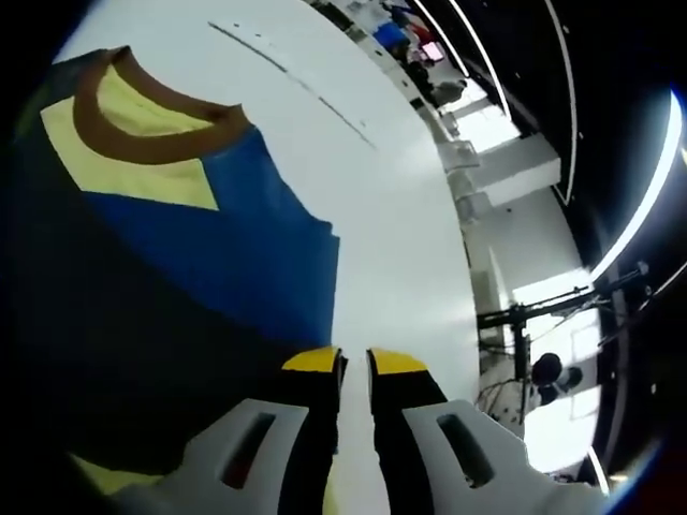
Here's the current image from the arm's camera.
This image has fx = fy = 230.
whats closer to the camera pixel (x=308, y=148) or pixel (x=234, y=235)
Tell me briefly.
Pixel (x=234, y=235) is closer.
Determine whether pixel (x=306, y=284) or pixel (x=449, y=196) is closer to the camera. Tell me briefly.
Pixel (x=306, y=284), by the look of it.
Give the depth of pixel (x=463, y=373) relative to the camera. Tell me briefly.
Roughly 34 centimeters.
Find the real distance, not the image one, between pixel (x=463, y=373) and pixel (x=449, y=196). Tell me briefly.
Looks like 52 centimeters.
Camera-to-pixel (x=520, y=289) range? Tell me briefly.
That's 331 centimeters.
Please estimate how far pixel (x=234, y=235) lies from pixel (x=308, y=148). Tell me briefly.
The distance is about 11 centimeters.
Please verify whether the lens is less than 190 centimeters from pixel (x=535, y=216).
no
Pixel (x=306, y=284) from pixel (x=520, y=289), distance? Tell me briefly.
Just about 447 centimeters.
